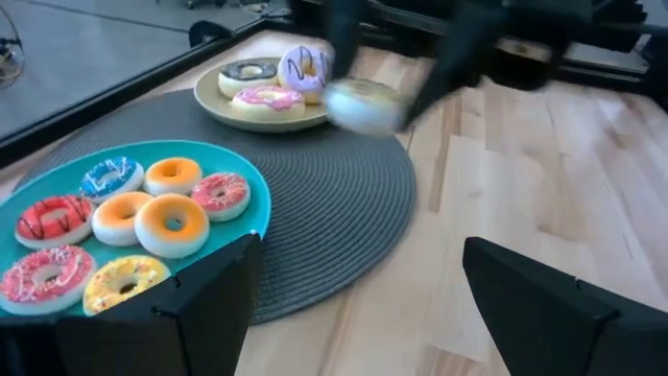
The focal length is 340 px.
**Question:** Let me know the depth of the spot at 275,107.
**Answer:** Approximately 362 millimeters.

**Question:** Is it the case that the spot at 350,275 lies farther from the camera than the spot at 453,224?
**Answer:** No.

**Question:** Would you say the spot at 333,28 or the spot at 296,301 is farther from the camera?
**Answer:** The more distant is the spot at 296,301.

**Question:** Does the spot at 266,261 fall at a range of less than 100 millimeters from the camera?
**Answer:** No.

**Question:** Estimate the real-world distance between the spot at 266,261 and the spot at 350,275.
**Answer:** About 64 millimeters.

